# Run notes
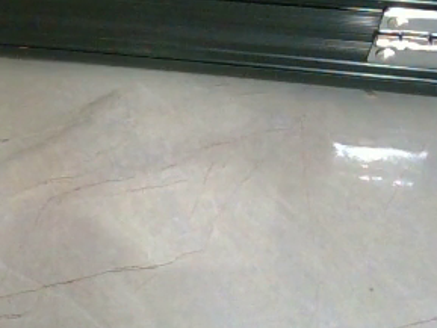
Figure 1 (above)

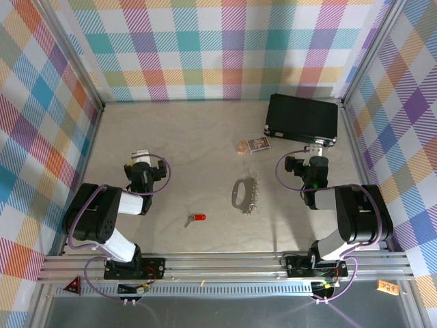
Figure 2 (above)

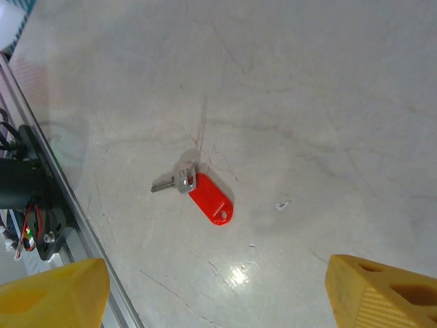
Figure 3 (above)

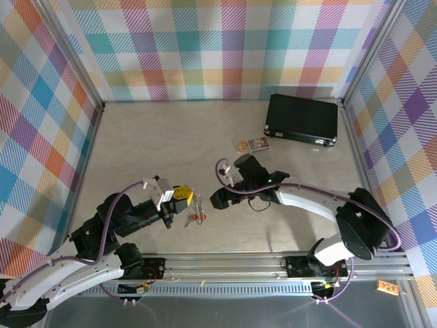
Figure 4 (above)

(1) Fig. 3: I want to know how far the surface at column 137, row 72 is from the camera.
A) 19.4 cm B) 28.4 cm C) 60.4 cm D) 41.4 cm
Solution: B)
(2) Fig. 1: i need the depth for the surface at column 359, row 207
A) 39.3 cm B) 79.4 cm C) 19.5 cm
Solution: C)
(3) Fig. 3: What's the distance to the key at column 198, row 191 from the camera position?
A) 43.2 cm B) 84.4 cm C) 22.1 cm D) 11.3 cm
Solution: C)
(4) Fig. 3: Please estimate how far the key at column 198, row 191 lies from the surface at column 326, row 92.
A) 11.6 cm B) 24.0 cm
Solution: A)
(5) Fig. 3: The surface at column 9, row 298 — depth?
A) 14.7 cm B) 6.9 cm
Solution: B)
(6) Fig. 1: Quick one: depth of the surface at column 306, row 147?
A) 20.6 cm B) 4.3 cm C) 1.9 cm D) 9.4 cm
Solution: A)
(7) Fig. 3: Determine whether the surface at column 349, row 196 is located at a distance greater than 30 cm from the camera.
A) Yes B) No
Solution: B)
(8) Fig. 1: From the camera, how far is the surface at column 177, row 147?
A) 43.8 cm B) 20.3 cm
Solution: B)
